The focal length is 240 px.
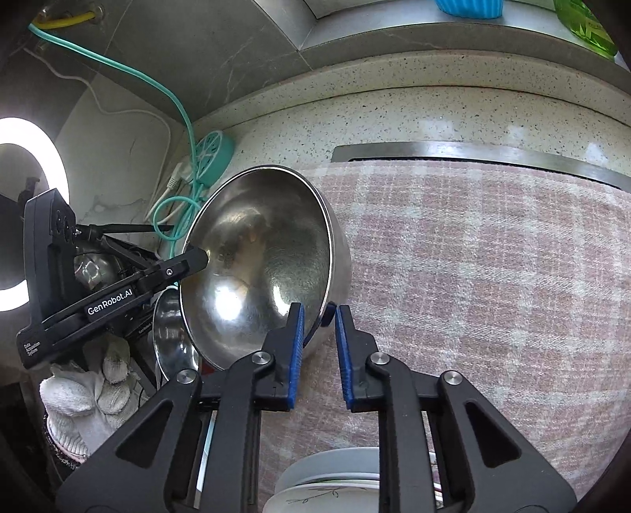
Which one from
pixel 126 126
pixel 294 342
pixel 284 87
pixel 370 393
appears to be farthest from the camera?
pixel 126 126

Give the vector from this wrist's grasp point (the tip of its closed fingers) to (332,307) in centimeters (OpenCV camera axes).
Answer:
(0.7, -0.7, -0.7)

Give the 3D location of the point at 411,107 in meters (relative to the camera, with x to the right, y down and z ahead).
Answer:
(0.111, -0.166, 0.235)

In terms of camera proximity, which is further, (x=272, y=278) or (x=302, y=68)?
(x=302, y=68)

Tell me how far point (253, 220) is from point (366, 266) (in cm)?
9.8

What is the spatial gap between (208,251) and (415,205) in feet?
0.580

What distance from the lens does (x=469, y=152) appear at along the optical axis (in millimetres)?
187

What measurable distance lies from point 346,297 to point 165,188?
1.572ft

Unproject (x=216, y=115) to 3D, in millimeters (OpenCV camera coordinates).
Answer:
(-193, -259, 391)

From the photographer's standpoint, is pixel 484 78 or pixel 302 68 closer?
pixel 484 78

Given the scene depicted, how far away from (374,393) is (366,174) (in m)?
0.183

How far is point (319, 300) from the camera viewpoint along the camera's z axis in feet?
0.523

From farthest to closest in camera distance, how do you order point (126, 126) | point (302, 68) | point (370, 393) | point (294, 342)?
1. point (126, 126)
2. point (302, 68)
3. point (294, 342)
4. point (370, 393)

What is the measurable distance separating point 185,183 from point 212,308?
30.1cm

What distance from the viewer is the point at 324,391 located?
0.171 metres

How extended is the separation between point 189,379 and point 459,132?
0.286 metres

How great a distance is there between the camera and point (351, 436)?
150mm

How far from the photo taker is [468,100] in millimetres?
199

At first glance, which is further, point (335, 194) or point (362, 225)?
point (335, 194)

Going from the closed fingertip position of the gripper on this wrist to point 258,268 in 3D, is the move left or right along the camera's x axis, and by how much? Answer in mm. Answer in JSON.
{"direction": "left", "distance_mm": 48}

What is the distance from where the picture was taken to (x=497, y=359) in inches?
4.58

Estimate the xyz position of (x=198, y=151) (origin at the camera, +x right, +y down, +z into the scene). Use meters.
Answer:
(-0.229, -0.190, 0.406)

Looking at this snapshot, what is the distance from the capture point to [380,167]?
0.203 m

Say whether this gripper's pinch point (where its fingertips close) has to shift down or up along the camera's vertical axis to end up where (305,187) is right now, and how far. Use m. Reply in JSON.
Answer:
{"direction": "up", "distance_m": 0.076}

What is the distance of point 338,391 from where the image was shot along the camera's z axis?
0.166 metres

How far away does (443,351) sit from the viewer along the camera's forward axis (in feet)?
0.454

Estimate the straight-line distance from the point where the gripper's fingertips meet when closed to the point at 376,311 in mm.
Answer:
60
